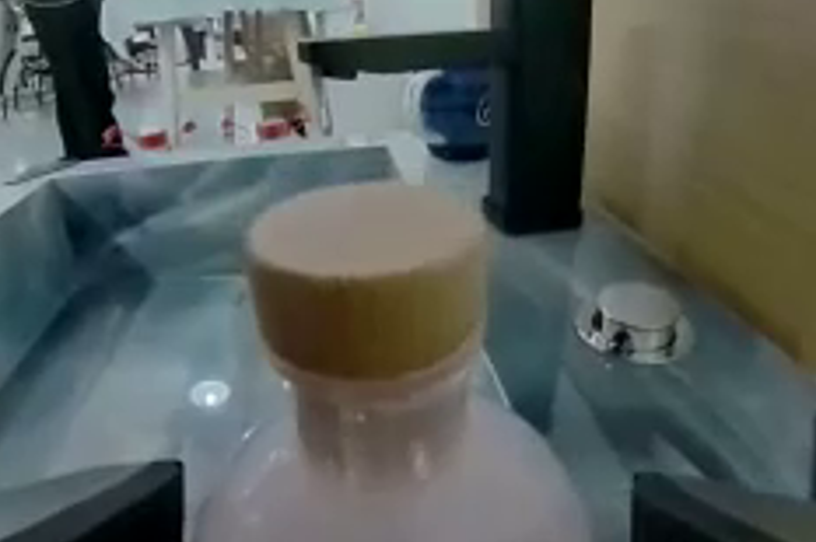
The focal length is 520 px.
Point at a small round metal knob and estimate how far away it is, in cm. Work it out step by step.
Location: (628, 337)
Endpoints: (579, 321), (684, 321)
Size in the image = 684 - 579 = 105 px
Physical size: about 4.3 cm
Distance = focal length * physical size / size in the image = 520 * 4.3 / 105 = 21.3 cm
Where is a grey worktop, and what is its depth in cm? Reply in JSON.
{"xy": [695, 396], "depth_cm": 17.0}
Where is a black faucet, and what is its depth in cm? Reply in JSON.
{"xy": [499, 96], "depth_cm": 28.4}
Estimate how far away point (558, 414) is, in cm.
17.0
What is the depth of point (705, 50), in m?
0.248
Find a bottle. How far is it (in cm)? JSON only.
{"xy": [386, 519], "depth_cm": 5.7}
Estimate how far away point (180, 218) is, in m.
0.497
